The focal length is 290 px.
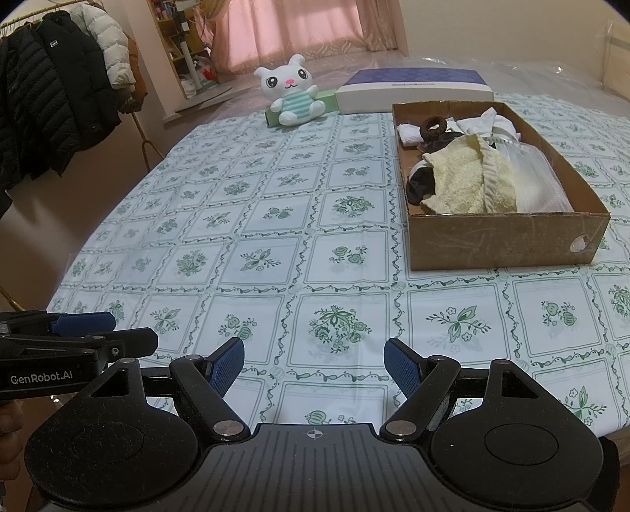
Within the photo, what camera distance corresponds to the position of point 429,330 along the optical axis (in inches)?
8.80

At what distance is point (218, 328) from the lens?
28.0 cm

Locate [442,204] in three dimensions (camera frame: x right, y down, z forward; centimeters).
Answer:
(12.4, -6.4, 26.1)

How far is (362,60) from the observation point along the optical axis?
1.30m

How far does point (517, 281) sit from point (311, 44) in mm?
2187

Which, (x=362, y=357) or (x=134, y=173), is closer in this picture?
(x=362, y=357)

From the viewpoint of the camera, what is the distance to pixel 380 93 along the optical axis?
551 mm

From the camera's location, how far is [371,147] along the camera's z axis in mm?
464

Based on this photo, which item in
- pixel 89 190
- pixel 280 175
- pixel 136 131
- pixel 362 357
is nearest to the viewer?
pixel 362 357

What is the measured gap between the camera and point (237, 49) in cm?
174.0

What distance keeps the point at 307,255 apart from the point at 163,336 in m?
0.18

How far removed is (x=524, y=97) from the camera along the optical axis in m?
0.55

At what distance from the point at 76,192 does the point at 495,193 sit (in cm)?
161.5

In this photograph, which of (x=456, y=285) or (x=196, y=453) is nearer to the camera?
(x=196, y=453)

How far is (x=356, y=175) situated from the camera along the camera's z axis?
409 millimetres

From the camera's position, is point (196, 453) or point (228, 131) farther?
point (228, 131)

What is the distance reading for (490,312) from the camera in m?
0.22

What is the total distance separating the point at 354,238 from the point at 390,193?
3.81 inches

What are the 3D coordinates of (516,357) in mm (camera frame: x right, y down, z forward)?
(159, 68, 185)

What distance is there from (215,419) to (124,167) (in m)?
1.76

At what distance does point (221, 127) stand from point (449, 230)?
0.78 meters

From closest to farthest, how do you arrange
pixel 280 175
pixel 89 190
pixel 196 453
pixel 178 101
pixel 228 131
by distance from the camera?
pixel 196 453
pixel 280 175
pixel 228 131
pixel 89 190
pixel 178 101

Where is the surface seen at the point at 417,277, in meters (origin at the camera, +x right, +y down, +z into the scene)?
(0.096, 0.005, 0.263)
